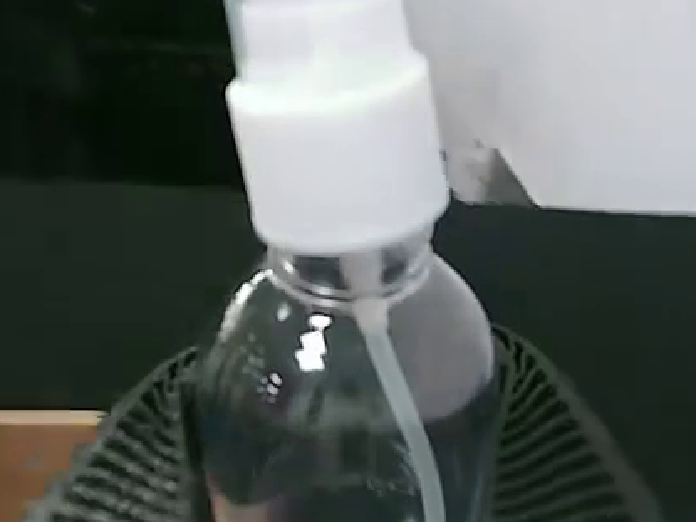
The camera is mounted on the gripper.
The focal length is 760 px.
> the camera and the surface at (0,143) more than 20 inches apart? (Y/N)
Y.
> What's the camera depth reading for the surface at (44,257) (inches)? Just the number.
15.5
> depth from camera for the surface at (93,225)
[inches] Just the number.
16.6
